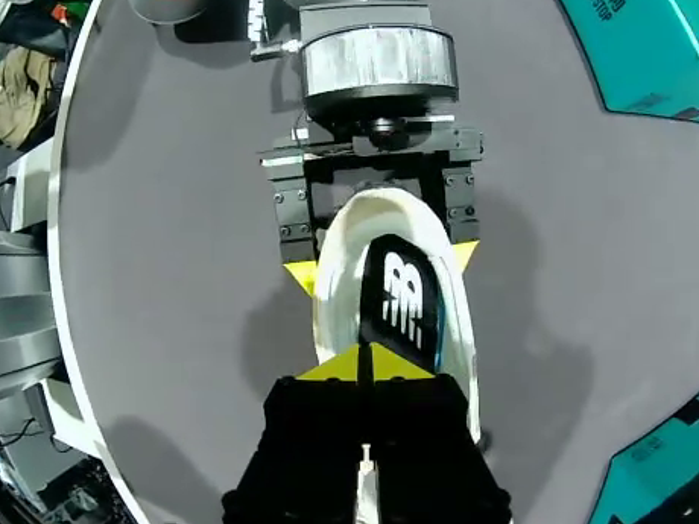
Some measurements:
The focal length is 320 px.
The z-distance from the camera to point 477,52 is 23.0 cm.
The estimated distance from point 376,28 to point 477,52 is 21.0 cm.
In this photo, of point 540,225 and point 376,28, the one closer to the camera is point 376,28.
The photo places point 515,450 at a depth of 24.1 cm.
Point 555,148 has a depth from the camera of 22.9 cm.
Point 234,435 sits 25.6 cm from the camera.
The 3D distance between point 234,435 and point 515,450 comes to 26.3 cm.
